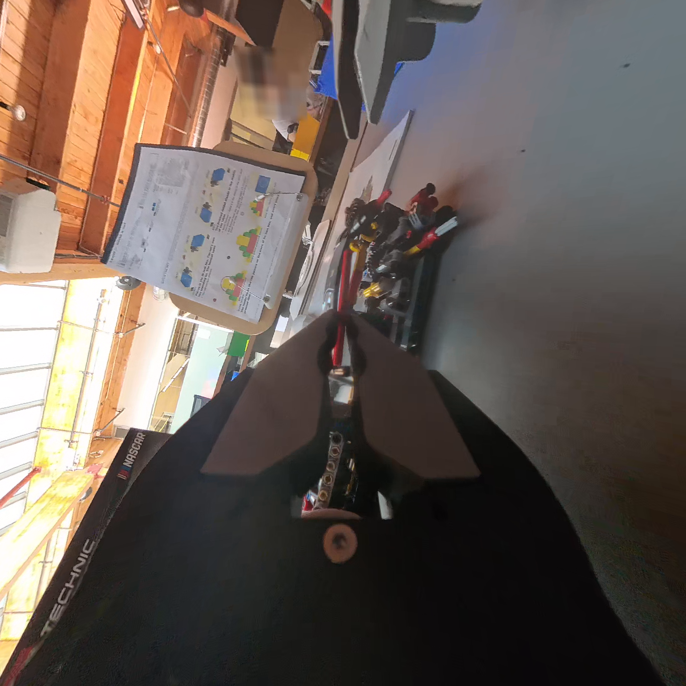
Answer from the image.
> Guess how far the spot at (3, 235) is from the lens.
2.243 m.
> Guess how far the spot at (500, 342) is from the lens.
0.124 m.
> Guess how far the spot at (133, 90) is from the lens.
4.316 m.
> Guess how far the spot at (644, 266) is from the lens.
0.085 m.
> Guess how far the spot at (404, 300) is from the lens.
0.184 m.
